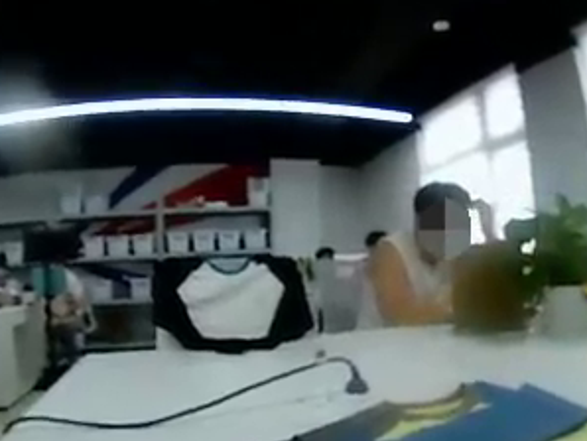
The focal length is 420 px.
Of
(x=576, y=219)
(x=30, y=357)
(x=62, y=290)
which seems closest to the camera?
(x=576, y=219)

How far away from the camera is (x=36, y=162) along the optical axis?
4.815 meters

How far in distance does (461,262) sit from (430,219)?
43.3cm

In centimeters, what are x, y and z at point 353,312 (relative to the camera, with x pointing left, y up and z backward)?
(-26.5, -40.7, -178.8)

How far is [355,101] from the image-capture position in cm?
433.9

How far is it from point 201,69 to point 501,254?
3.192m

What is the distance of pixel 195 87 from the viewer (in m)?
3.809

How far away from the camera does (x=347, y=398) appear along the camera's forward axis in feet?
1.867

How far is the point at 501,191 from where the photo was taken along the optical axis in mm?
3268

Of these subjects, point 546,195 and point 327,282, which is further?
point 546,195

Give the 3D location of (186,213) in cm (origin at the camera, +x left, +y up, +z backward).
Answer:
(138.2, 11.4, -517.9)

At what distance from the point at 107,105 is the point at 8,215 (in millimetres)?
2585

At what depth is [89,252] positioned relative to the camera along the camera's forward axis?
4.842 meters

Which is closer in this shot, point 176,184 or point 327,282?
point 327,282

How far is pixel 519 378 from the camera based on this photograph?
551mm

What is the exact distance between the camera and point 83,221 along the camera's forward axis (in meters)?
4.920

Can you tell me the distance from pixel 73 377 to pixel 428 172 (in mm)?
4297
